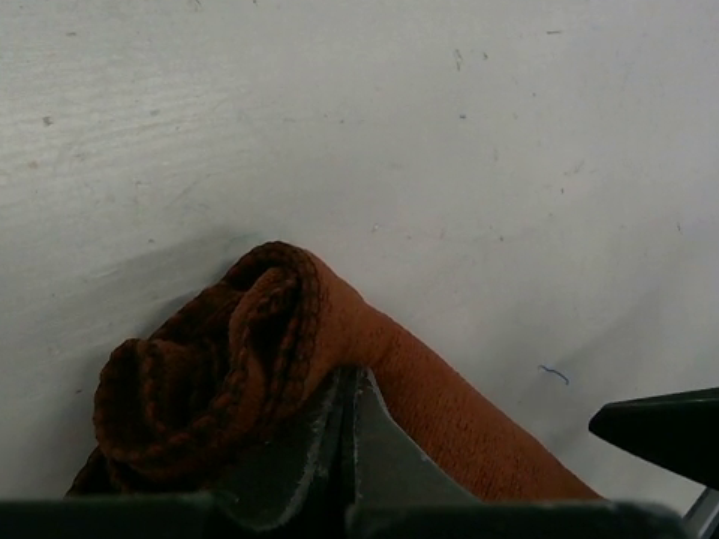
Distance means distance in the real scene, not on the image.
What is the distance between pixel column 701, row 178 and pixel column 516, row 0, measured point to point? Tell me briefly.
Looks like 7.3 inches.
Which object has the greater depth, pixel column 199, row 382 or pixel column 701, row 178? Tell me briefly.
My answer is pixel column 701, row 178.
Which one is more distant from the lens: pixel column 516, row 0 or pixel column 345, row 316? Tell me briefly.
Pixel column 516, row 0 is the more distant one.
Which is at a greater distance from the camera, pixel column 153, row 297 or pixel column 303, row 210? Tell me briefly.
Pixel column 303, row 210.
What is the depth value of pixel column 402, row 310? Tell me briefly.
Its depth is about 7.7 inches.
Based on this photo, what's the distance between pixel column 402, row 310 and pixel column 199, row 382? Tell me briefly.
Looks like 3.1 inches.
